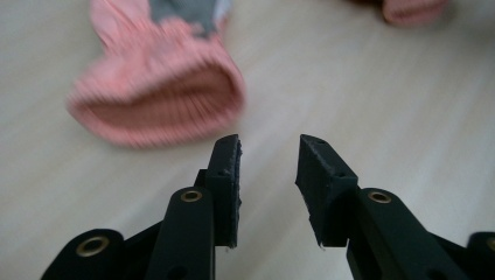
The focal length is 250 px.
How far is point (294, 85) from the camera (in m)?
0.19
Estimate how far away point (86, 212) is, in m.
0.14
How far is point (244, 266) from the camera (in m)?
0.14
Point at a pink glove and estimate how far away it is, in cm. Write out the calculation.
Position in the image: (157, 96)
Opposite edges: (85, 73), (238, 73)
Span in pixels = 238 - 85 = 153 px
True span ≈ 8.3 cm
Distance from the camera = focal length * true span / span in pixels = 250 * 8.3 / 153 = 13.6 cm
